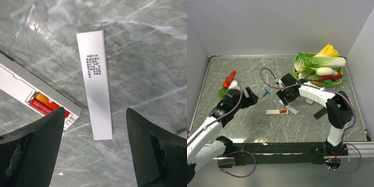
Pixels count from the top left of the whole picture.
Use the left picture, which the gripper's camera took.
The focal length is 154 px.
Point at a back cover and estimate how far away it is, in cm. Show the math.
Pixel: (96, 83)
Edge pixels: (84, 87), (108, 84)
Size in the image = √((108 - 84)² + (87 - 84)²) = 24 px
True size ≈ 2.9 cm
Depth = focal length · true size / size in the image = 154 · 2.9 / 24 = 18.6 cm
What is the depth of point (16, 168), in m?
0.067
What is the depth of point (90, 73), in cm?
18.1
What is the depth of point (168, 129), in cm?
22.0
